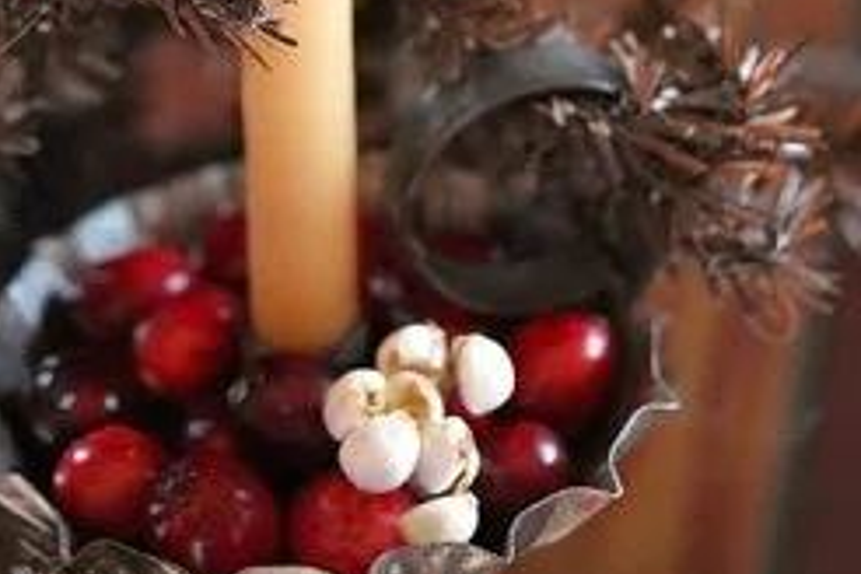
gripper aperture needed for the red cranberry at [211, 519]? (in inches) Use a full sentence.
The width across the red cranberry at [211, 519] works out to 0.7 inches.
